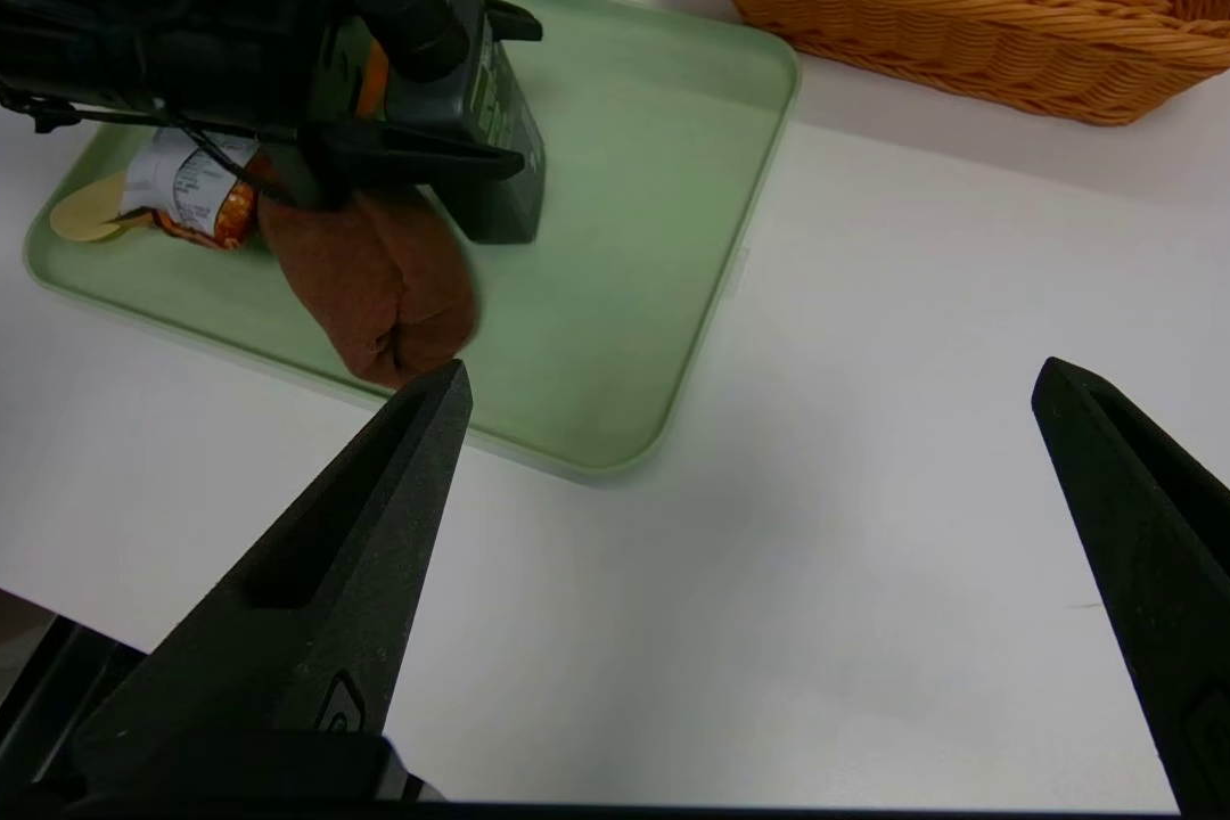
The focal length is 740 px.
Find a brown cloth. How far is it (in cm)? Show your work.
Pixel: (374, 265)
Endpoints: (305, 306), (448, 229)
Span in the image = sqrt((448 - 305)**2 + (306 - 229)**2) = 162 px
Real span ~ 7.2 cm
Distance = focal length * real span / span in the image = 740 * 7.2 / 162 = 32.9 cm
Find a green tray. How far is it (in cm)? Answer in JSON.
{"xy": [657, 87], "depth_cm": 41.2}
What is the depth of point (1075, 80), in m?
0.352
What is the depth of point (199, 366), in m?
0.381
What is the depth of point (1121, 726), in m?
0.295
